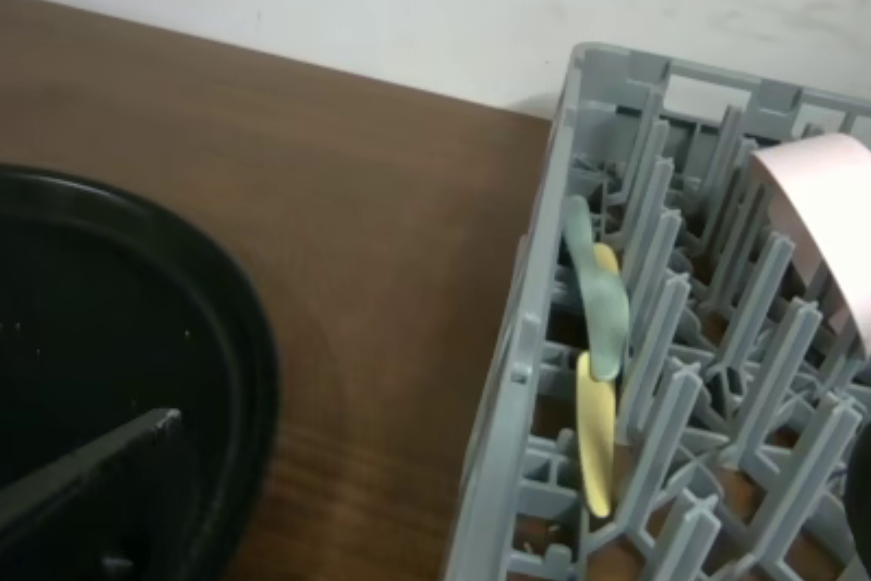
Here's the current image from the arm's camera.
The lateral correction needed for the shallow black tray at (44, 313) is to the left.
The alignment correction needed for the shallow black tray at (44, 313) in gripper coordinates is 0.225 metres left and 0.118 metres down.
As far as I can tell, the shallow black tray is 0.329 metres from the camera.
